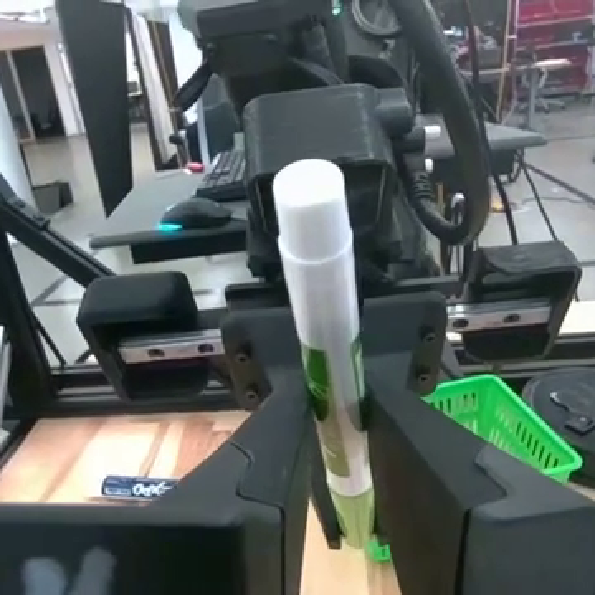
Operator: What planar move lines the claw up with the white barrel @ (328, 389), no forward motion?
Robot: Left: 0.3 cm, up: 0.7 cm
